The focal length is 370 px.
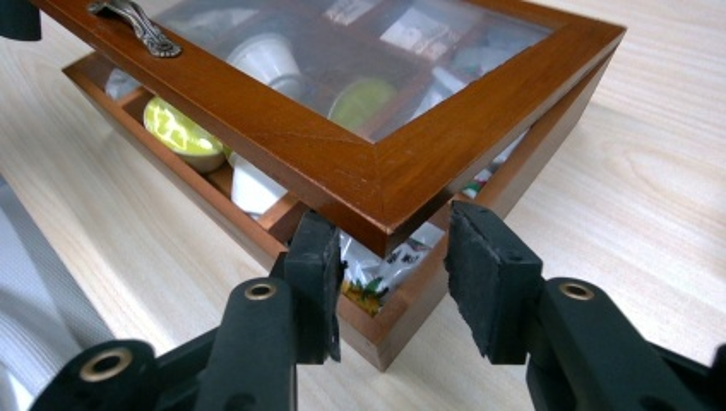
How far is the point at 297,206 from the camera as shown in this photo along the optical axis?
0.15 metres

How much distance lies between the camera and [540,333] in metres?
0.07

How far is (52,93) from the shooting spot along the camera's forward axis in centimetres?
30.4

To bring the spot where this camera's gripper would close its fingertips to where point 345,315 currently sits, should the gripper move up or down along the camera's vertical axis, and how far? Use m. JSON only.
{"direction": "down", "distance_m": 0.031}

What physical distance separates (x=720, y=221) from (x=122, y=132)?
0.34 m

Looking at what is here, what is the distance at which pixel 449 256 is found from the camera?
3.82 inches

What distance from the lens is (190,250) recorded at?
0.678ft

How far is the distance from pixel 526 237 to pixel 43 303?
342 millimetres

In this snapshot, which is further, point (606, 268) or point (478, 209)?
point (606, 268)

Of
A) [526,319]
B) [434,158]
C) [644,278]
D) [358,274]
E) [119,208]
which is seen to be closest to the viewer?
[526,319]

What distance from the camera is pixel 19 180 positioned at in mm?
250

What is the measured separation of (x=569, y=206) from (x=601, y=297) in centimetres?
15.2

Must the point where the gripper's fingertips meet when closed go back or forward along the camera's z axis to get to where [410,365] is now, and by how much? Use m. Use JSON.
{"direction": "forward", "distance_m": 0.050}

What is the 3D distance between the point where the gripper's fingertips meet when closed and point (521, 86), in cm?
8.3

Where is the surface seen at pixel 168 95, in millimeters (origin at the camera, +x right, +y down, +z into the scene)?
(-64, -36, 122)

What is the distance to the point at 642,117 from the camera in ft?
0.76

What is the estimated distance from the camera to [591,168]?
21.2 cm

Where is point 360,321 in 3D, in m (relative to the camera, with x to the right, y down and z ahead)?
(-0.001, 0.039, 0.125)

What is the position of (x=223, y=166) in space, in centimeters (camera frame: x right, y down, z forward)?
(-8.8, -2.4, 23.4)

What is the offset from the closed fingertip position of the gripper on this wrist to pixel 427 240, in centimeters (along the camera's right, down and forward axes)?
(2.1, 1.0, 5.9)

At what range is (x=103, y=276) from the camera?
0.20 meters

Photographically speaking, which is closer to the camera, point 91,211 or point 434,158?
point 434,158

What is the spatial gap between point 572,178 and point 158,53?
8.36 inches

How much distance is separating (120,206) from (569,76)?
0.838 feet

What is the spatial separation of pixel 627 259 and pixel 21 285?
408mm

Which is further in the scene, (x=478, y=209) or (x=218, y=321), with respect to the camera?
(x=218, y=321)

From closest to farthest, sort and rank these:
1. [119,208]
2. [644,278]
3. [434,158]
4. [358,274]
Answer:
1. [434,158]
2. [358,274]
3. [644,278]
4. [119,208]
